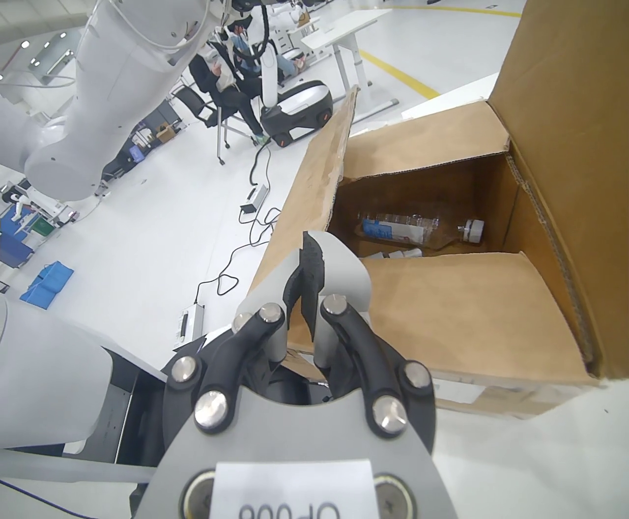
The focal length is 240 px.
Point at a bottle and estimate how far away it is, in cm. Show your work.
Location: (433, 233)
Endpoints: (360, 227), (481, 236)
Size in the image = sqrt((481 - 360)**2 + (236 - 227)**2) = 121 px
Real size ~ 16.2 cm
Distance = focal length * real size / size in the image = 240 * 16.2 / 121 = 32.1 cm
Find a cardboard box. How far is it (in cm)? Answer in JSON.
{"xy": [516, 325], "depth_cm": 13.9}
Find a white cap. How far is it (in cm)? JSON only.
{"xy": [474, 237], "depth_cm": 29.6}
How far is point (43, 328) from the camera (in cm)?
33.3
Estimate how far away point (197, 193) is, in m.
2.58
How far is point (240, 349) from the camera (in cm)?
7.4
